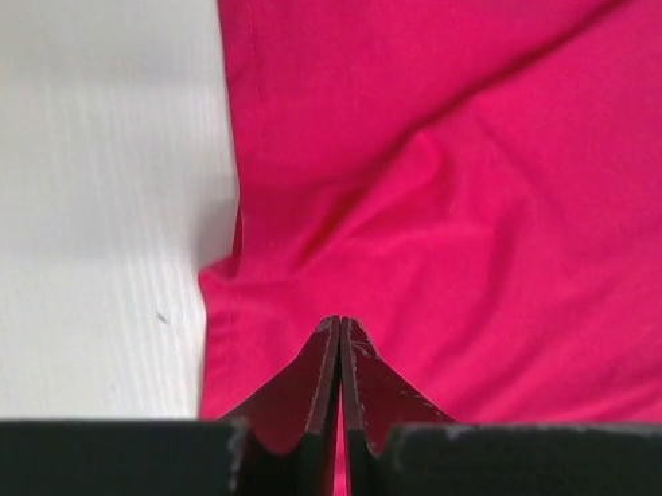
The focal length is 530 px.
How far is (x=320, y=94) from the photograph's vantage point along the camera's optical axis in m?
0.24

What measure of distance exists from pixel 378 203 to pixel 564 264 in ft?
0.37

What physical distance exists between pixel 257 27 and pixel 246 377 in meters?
0.17

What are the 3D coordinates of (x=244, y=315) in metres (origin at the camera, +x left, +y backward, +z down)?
(0.046, -0.270, 0.036)

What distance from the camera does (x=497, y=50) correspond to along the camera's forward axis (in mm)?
243

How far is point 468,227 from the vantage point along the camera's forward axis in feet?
0.88

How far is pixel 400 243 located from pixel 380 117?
6.3 cm

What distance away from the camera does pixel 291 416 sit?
7.7 cm

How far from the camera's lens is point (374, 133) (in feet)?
0.82

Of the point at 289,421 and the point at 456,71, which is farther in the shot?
the point at 456,71

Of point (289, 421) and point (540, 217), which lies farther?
point (540, 217)

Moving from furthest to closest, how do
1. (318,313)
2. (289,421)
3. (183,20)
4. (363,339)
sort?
(318,313) → (183,20) → (363,339) → (289,421)

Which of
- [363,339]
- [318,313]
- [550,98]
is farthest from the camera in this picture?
[318,313]

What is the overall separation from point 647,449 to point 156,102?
0.24 meters

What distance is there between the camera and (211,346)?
0.907ft

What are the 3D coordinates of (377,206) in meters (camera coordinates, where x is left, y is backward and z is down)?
(-0.022, -0.257, -0.020)

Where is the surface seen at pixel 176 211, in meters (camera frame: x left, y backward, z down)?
(0.074, -0.251, -0.017)

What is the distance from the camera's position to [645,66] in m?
0.25

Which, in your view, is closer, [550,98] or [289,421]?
[289,421]

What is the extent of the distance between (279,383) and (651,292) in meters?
0.27

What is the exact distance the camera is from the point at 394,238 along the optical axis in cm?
26.4

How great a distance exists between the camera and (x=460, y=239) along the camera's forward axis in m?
0.27

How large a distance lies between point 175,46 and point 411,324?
177mm
